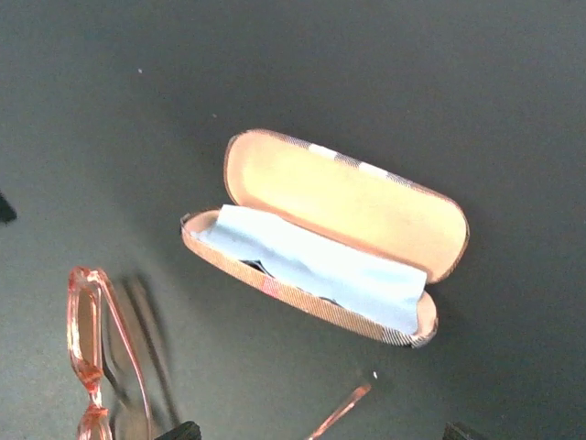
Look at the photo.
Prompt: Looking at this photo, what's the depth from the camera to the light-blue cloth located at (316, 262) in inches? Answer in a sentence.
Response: The z-distance from the camera to the light-blue cloth located at (316, 262) is 9.7 inches.

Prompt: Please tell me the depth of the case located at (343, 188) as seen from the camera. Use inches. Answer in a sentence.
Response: Relative to the camera, the case located at (343, 188) sits at a depth of 9.6 inches.

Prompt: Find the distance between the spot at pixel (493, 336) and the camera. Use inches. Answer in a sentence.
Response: The range from the camera to the spot at pixel (493, 336) is 9.5 inches.

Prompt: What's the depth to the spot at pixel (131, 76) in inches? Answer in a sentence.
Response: The spot at pixel (131, 76) has a depth from the camera of 13.5 inches.

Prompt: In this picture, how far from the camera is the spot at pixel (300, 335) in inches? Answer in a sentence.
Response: From where the picture was taken, the spot at pixel (300, 335) is about 9.9 inches away.

